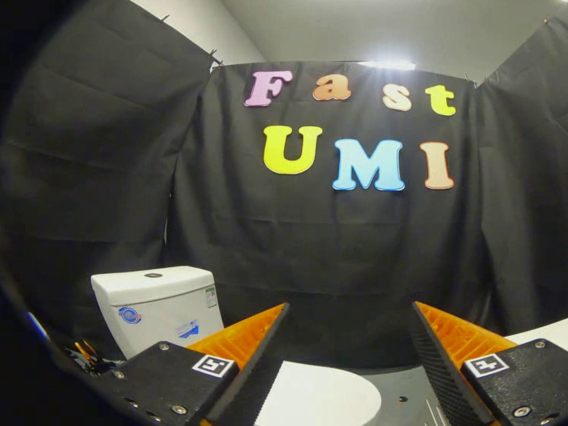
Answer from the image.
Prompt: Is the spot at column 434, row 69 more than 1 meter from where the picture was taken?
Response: yes

